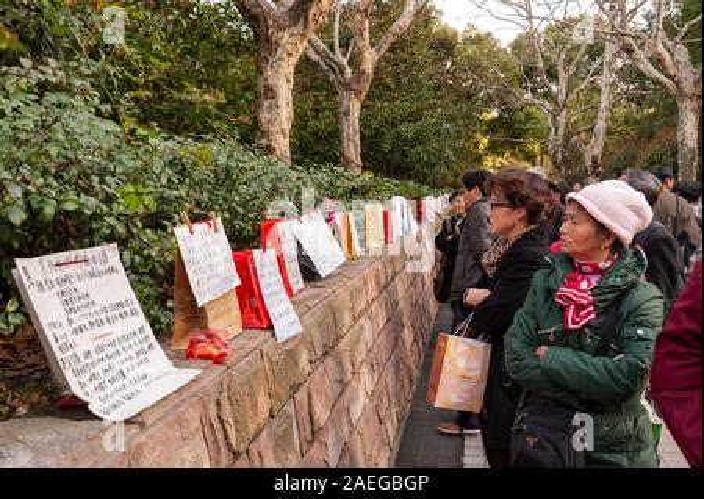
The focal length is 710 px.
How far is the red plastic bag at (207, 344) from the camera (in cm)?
262.9
